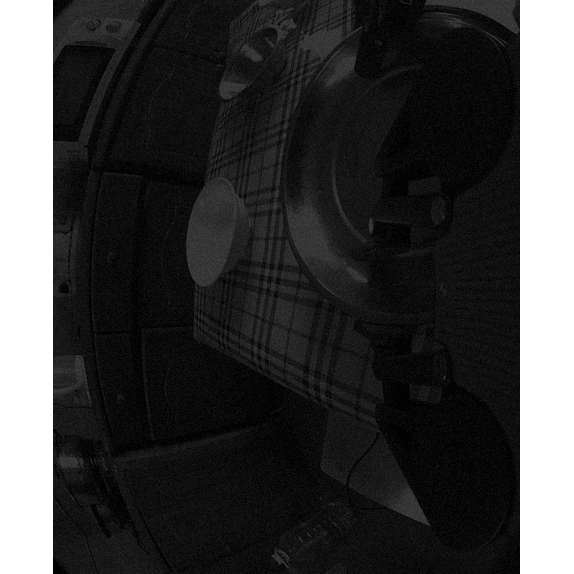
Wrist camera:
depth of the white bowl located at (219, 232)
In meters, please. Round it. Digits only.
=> 0.39
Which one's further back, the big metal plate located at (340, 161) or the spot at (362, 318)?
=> big metal plate located at (340, 161)
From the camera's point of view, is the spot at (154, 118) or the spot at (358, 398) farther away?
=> spot at (154, 118)
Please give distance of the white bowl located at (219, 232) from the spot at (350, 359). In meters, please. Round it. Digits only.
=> 0.28
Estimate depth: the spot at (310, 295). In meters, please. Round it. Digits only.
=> 0.28
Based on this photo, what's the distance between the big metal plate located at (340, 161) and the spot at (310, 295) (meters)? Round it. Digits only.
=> 0.14
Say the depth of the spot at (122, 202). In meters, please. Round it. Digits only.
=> 0.48
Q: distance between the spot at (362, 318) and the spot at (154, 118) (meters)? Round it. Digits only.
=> 0.68
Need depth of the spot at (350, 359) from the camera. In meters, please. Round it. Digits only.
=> 0.23
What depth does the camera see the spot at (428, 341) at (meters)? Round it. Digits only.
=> 0.18
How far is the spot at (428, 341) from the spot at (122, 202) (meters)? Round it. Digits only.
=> 0.62
